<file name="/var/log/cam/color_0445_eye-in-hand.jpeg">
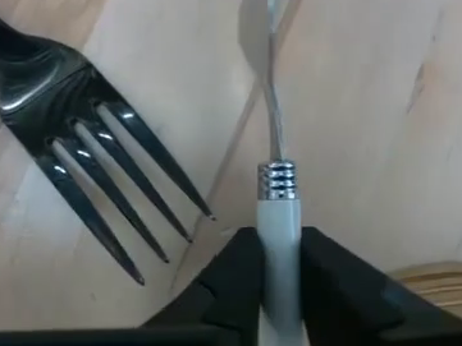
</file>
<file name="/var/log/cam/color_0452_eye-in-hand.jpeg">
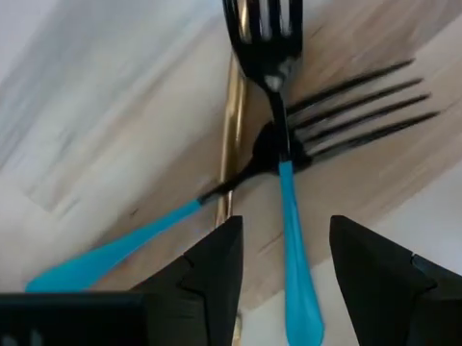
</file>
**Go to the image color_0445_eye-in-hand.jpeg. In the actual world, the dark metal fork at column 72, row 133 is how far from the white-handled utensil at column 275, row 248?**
5.2 centimeters

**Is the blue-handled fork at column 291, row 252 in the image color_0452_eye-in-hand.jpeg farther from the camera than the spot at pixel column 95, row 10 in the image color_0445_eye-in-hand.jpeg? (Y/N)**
Y

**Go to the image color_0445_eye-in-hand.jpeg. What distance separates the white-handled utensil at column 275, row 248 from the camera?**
9.2 centimeters

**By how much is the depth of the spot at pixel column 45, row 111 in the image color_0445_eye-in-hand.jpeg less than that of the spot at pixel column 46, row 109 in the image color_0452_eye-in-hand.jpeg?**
2.5 centimeters

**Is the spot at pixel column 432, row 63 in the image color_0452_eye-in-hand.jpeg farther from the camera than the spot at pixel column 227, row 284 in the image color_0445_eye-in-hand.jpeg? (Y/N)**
Y

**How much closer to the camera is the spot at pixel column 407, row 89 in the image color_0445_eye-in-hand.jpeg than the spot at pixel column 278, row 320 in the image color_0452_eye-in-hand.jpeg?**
4.2 centimeters

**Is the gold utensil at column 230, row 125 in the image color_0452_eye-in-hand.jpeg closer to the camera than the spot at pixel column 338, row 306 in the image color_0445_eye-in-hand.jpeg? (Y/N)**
N

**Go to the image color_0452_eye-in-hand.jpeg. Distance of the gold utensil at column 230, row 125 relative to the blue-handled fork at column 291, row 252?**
5.7 centimeters

